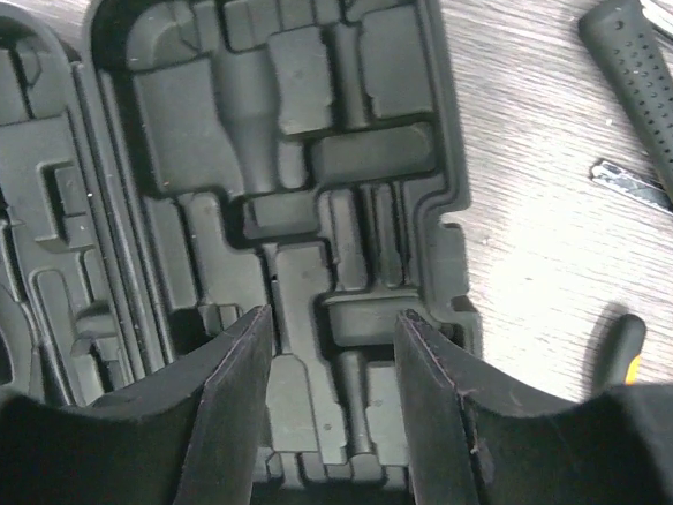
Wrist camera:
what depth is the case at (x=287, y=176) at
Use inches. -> approximately 7.7 in
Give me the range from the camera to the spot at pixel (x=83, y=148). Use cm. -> approximately 19.6 cm
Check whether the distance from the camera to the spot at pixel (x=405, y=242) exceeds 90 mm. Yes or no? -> yes
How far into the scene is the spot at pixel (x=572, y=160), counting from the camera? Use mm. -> approximately 200 mm
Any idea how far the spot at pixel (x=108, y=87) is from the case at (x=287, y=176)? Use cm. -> approximately 8.2 cm
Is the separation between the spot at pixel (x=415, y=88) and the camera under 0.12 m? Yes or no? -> no
